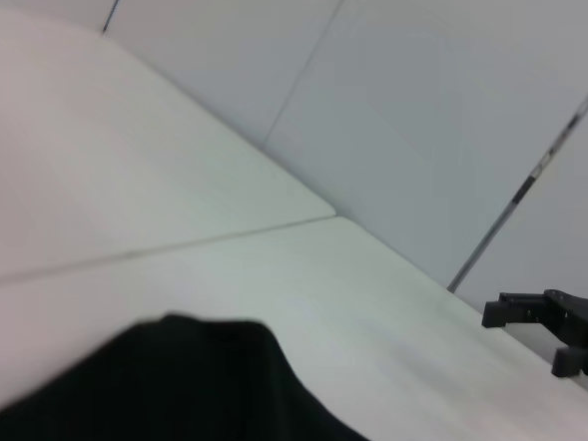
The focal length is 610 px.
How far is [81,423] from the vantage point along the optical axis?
33.1cm

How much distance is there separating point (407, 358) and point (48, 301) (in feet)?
1.21

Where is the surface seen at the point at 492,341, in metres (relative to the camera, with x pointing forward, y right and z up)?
(0.809, 0.262, -0.160)

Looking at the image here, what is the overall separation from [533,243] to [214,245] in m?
0.46

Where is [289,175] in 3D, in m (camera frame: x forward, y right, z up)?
(0.975, -0.008, 0.073)

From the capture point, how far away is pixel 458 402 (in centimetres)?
61.1

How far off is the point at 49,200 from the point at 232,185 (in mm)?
300

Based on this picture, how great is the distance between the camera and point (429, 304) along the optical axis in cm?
80.8

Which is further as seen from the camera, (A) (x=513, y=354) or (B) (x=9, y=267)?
(A) (x=513, y=354)

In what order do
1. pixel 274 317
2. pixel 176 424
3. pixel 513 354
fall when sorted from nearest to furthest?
pixel 176 424
pixel 274 317
pixel 513 354

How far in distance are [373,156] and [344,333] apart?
389 millimetres

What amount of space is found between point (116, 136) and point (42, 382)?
42.8 centimetres

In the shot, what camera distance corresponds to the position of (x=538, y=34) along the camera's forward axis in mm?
812

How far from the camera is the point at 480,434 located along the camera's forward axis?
579 mm

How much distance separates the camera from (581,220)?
81.2cm

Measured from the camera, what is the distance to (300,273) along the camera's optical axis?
68.2 centimetres

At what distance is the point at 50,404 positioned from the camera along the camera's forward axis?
0.33m

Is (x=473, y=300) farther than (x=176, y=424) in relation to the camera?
Yes

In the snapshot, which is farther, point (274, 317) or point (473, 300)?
point (473, 300)

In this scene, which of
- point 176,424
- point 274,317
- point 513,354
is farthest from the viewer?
point 513,354

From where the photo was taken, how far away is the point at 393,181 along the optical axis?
0.92m

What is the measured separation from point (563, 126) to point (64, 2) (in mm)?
802

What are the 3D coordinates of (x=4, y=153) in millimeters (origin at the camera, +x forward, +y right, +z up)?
(568, -267, 62)
